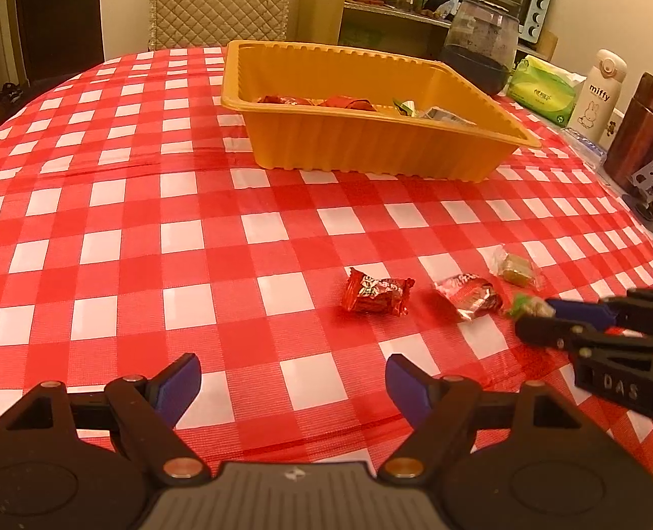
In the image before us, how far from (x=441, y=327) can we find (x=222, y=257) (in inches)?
5.52

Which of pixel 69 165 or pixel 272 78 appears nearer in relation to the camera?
pixel 69 165

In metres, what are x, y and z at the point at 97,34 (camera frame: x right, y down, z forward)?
(-1.667, -1.757, 2.046)

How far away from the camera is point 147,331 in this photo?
7.16 inches

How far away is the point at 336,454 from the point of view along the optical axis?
0.156 meters

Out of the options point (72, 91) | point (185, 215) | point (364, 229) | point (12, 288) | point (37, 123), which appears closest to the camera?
point (12, 288)

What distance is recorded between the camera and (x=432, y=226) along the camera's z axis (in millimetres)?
285

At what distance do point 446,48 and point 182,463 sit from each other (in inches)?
27.31

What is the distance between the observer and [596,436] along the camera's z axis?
6.0cm

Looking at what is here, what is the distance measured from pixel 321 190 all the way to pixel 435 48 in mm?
1425

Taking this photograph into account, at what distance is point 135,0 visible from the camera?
37.58 inches

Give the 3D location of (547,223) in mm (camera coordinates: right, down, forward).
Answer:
(221, -41, 328)

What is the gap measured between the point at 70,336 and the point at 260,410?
11.2 cm

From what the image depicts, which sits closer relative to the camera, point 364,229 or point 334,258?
point 334,258

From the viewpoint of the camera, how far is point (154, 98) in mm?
369

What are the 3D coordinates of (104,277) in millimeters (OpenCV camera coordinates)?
(-133, 7, 199)

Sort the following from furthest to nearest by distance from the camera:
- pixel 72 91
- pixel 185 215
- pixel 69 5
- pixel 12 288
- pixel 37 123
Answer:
pixel 69 5, pixel 72 91, pixel 37 123, pixel 185 215, pixel 12 288

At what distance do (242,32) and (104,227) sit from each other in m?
1.042

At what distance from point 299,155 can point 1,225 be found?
24.3cm

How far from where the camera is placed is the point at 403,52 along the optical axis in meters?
1.388

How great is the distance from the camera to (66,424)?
62mm

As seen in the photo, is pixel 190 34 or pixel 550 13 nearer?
pixel 190 34

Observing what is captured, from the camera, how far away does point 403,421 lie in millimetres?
173
